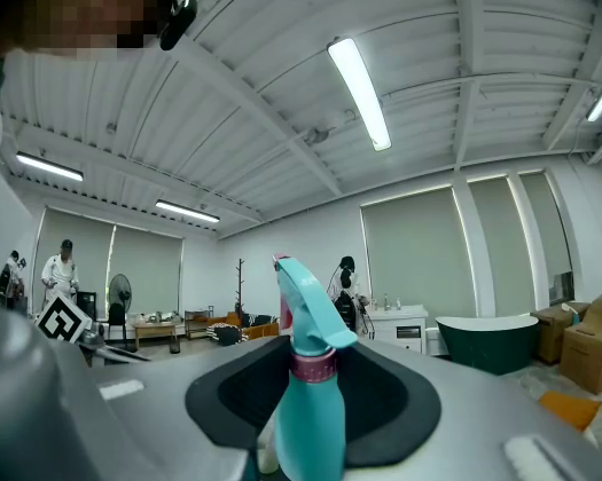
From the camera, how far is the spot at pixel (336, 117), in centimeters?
Roughly 136.4 centimeters from the viewpoint.
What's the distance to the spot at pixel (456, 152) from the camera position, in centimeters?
That's 171.8 centimeters.
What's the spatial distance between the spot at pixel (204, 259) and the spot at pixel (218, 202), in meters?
approx 2.158 meters
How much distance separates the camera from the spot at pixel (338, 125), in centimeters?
Close to 144.7 centimeters.
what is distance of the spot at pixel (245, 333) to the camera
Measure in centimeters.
I'd say 275.6 centimeters.
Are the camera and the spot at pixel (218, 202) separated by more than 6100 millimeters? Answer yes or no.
No
